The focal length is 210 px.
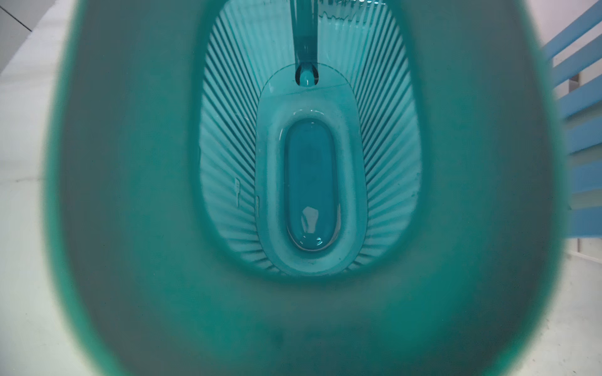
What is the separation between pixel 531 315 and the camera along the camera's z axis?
5.5 cm

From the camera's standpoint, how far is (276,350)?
0.065 meters

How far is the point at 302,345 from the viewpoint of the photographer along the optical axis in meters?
0.068

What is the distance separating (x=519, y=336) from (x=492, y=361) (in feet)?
0.035

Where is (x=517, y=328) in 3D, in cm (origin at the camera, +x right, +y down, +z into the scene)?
(5.5, 3.4, 5.4)

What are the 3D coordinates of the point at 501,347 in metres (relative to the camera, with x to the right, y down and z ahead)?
(0.049, 0.037, 0.052)

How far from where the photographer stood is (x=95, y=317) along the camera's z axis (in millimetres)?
51

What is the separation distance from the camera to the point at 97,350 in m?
0.048

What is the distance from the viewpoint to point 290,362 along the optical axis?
6.0 centimetres

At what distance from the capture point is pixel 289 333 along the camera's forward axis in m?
0.071

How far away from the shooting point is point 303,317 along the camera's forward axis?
0.077 m

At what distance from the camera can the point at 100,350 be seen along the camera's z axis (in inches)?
1.90

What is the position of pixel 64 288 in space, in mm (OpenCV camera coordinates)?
(-60, 23, 52)
